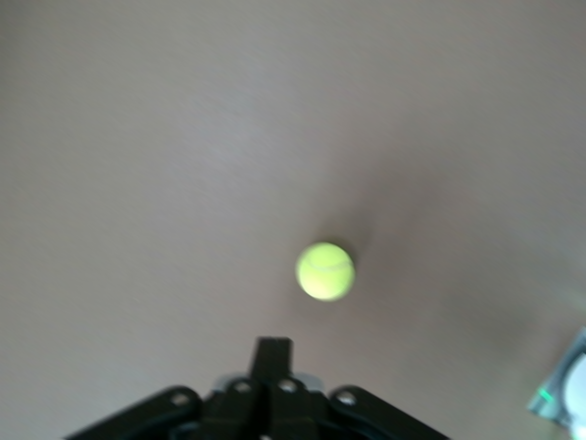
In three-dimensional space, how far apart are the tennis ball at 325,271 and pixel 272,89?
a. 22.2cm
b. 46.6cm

a. 22.2cm

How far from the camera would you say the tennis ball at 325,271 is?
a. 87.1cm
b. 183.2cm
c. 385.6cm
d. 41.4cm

d. 41.4cm

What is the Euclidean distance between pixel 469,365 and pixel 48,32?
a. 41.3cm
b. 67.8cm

b. 67.8cm

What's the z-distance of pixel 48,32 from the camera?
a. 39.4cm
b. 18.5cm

a. 39.4cm

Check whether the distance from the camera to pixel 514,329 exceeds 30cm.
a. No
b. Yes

b. Yes

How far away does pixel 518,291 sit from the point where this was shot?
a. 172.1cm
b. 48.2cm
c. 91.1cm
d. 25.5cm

b. 48.2cm

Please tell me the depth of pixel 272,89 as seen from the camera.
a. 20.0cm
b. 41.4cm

b. 41.4cm

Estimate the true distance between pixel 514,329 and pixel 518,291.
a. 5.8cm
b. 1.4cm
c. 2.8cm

a. 5.8cm

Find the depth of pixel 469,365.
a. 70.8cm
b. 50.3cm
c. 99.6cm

b. 50.3cm

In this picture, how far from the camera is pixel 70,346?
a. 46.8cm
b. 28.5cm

a. 46.8cm

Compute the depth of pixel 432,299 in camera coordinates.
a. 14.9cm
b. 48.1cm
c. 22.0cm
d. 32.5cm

b. 48.1cm

